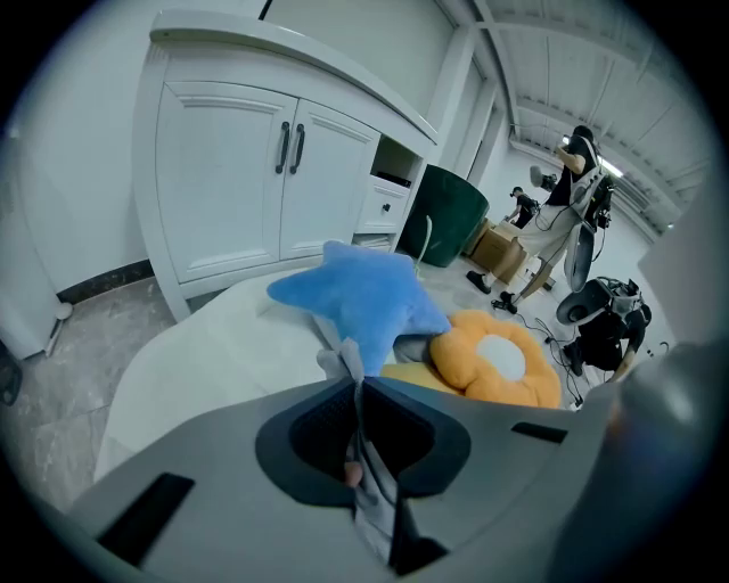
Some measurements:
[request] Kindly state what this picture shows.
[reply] The picture shows a wide-angle view from a gripper holding grey fabric in a room with plush cushions, a white cabinet and people in the background.
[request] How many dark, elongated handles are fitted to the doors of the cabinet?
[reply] There are two dark, elongated handles on the cabinet doors.
[request] Estimate how far from the lens the white cabinet at (252,183) is. (in m) Answer in JSON.
[reply] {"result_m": 0.316}
[request] Can you estimate how far the white cabinet at (252,183) is from the blue star plush at (362,295), in m? Answer in JSON.
[reply] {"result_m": 0.360}
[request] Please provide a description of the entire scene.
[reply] A gripper holds a piece of grey fabric in front of a blue star-shaped cushion and an orange flower-shaped cushion, with a pale, soft surface beneath them. A white cabinet stands behind the cushions, beside a dark green container. In the background, people in dark tops are visible near cardboard boxes and cables on the floor.
[request] which one closer to camera, the blue star plush at (362,295) or point (445,259)? Answer in JSON.
[reply] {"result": "blue star plush at (362,295)"}
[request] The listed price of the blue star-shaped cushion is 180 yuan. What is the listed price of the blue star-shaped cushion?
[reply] The listed price of the cushion is 180 yuan.
